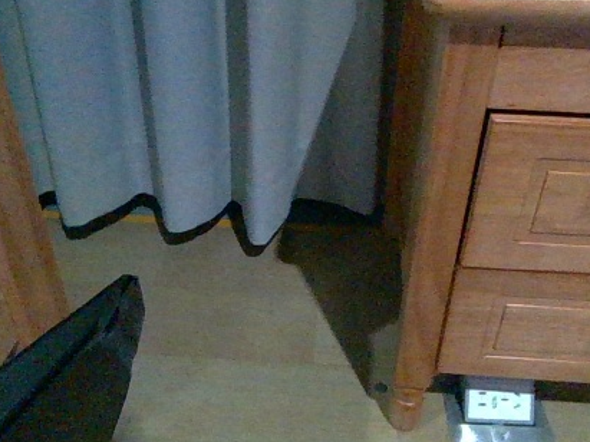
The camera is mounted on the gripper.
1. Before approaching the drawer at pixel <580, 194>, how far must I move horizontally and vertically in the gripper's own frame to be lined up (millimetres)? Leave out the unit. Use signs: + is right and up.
[201, -167]
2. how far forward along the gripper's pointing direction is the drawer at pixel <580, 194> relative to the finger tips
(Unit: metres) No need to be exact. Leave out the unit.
0.31
